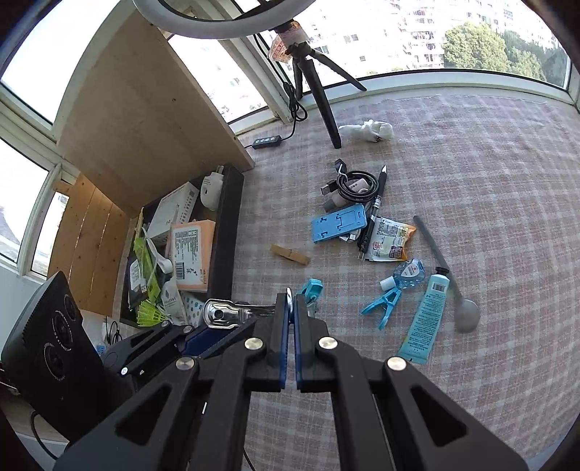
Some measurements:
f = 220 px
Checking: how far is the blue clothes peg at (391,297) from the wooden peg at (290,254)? About 0.147m.
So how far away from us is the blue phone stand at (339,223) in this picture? About 0.290m.
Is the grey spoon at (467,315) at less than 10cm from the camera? No.
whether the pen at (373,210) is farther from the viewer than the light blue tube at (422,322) Yes.
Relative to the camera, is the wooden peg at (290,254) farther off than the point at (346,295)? Yes.
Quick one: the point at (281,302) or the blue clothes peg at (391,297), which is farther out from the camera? The blue clothes peg at (391,297).
